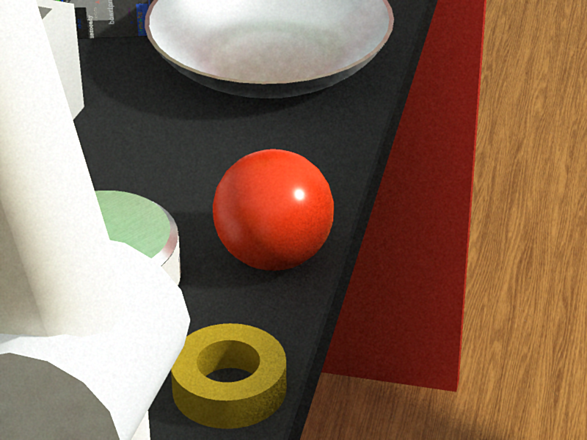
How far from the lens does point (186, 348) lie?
2.704 feet

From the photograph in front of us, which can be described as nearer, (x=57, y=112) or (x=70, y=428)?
(x=57, y=112)

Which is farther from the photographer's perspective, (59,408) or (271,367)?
(271,367)

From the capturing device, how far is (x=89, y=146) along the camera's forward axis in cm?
100.6

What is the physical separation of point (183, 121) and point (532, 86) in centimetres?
133.7

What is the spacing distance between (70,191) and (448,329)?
119.7cm

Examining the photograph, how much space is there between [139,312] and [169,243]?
25.1 cm

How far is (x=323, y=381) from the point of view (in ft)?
5.918

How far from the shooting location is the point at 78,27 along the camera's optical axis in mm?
1105

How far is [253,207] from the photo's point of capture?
0.863 metres

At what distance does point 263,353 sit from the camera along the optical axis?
821 mm

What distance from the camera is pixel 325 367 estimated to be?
1810 millimetres

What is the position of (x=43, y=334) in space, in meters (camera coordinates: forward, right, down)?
(0.593, -0.091, 0.042)

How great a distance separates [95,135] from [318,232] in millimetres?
205

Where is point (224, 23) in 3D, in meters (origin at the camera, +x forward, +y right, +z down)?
(1.111, -0.047, -0.134)

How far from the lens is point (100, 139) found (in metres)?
1.012

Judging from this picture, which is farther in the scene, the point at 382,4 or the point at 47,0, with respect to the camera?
the point at 382,4
